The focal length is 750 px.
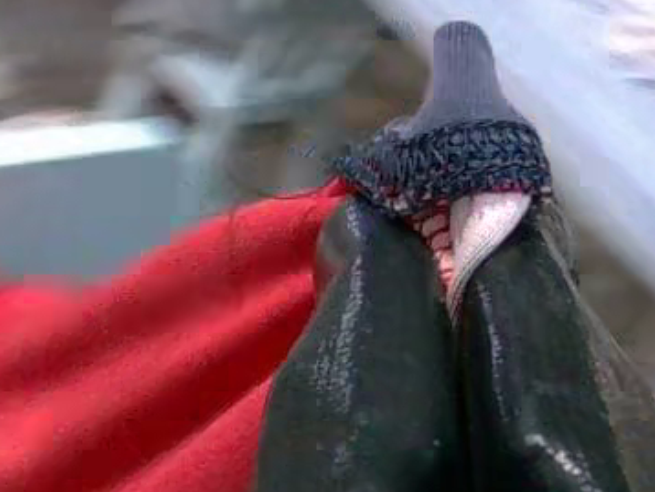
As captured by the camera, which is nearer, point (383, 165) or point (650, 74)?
point (383, 165)

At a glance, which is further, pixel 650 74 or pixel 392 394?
pixel 650 74

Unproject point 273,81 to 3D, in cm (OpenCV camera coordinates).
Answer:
(-7.8, -24.1, 107.8)

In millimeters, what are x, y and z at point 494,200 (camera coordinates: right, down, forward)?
(17, -5, 73)

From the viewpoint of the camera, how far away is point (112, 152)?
0.391 metres

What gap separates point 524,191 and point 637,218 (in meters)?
0.352

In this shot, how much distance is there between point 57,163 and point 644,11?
1.607 feet

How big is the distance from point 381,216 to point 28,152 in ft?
1.074

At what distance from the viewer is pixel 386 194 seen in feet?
0.254

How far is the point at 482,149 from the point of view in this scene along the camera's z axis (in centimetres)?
7.5

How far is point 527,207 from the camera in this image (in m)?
0.073

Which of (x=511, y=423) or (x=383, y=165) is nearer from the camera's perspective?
(x=511, y=423)

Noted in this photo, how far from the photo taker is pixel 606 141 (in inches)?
16.13

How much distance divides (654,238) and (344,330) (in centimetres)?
36.4

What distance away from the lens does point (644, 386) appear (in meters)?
0.062

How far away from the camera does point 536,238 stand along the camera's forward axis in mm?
70

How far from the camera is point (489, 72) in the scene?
94 mm
